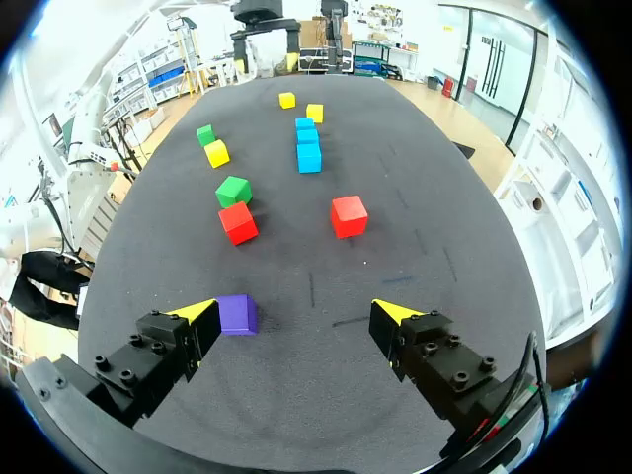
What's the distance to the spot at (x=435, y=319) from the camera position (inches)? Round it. roughly 3 inches
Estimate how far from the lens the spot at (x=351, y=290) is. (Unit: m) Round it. roughly 0.19 metres
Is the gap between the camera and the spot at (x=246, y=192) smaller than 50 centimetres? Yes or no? yes
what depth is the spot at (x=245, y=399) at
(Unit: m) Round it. roughly 0.13 metres
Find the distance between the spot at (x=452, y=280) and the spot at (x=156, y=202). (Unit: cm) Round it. roughly 42 centimetres
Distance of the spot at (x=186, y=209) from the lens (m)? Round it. roughly 0.26 metres
